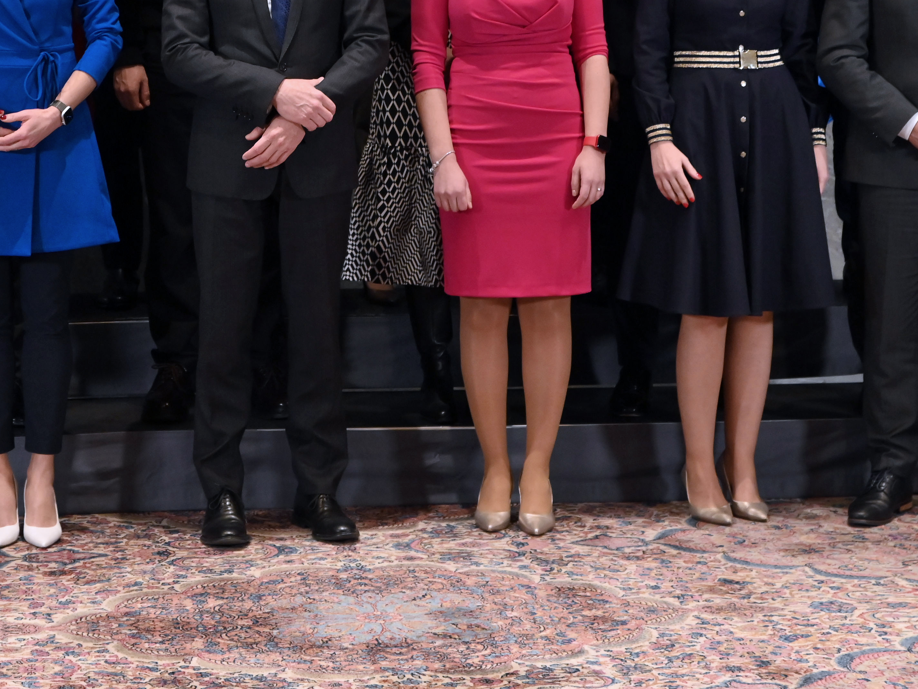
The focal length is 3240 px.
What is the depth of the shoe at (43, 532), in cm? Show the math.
Opposite edges: (53, 490), (52, 546)
Actual span across the view ≈ 13.1 cm
Span in the image = √((53 − 52)² + (546 − 490)²) = 56 px
Distance = focal length × actual span / span in the image = 3240 × 13.1 / 56 = 757.9 cm
